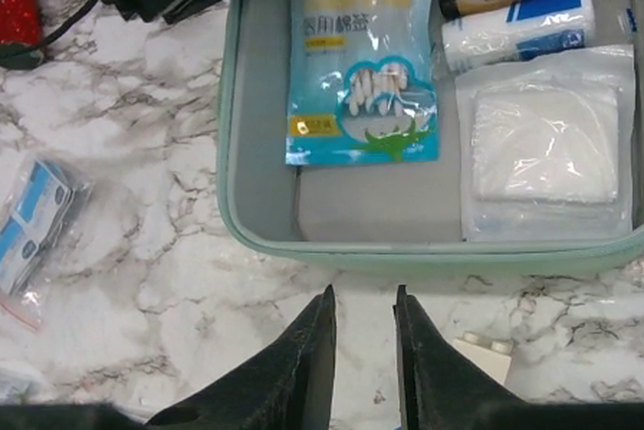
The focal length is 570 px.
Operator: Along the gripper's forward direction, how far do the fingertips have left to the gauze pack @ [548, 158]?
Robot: Around 14.5 cm.
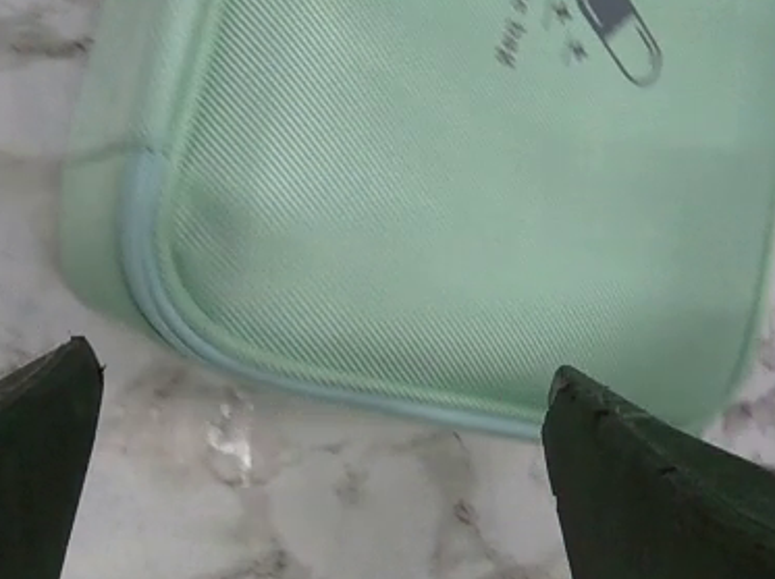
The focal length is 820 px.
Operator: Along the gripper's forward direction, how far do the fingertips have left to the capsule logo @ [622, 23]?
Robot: Around 14.1 cm.
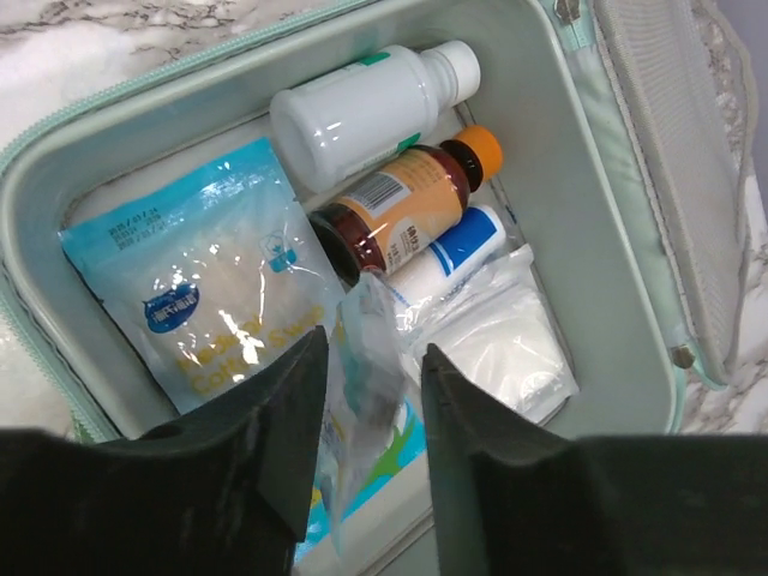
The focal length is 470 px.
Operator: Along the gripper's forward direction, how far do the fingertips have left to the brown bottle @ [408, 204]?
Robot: Around 8.2 cm.
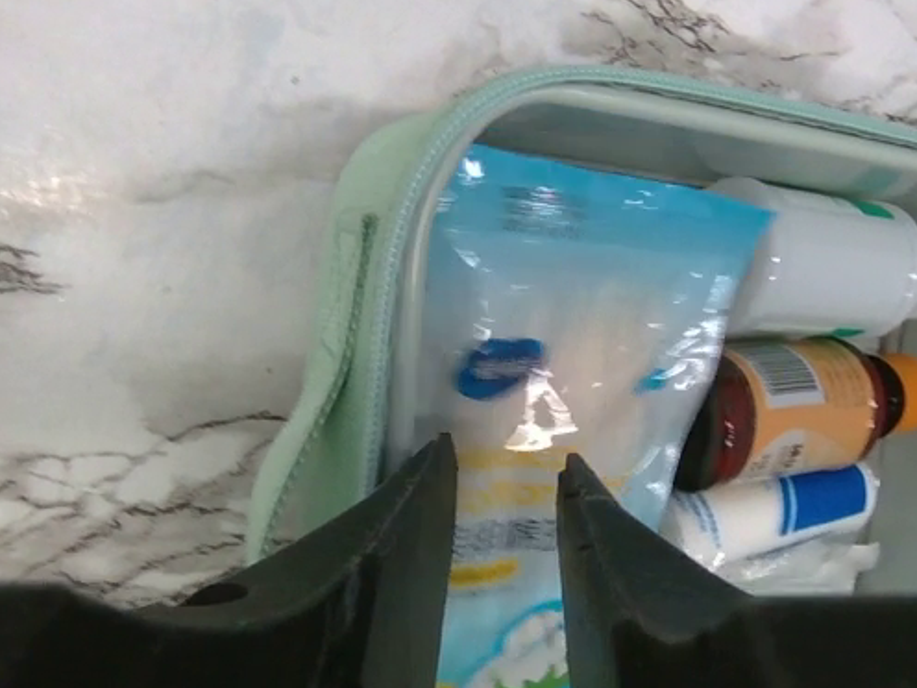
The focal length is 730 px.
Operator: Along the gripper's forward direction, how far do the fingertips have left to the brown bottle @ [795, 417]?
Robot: Around 4.5 cm.
